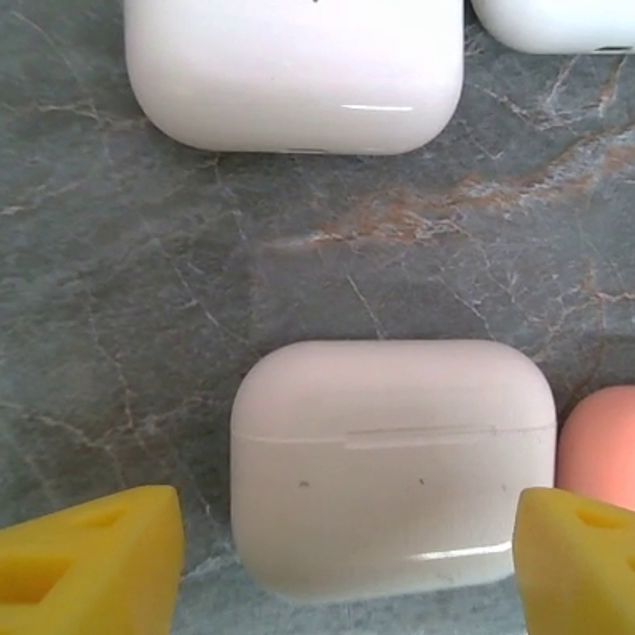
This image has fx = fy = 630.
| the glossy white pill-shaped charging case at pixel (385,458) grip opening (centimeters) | 6 |
